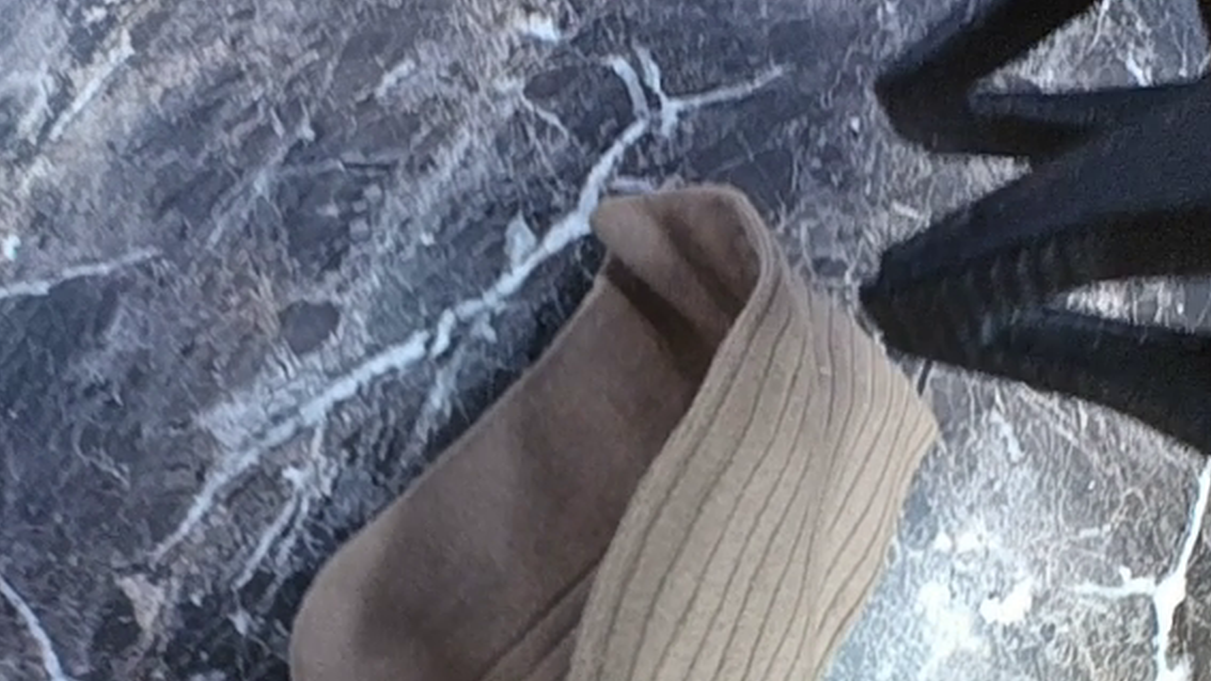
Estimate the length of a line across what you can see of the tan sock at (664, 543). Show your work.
Physical span ≈ 10.1 cm
Opposite edges: (456, 445), (844, 628)
Span in the image = √((844 − 456)² + (628 − 445)²) = 429 px
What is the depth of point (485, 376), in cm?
18.1
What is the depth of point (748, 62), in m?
0.200
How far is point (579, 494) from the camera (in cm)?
17.0
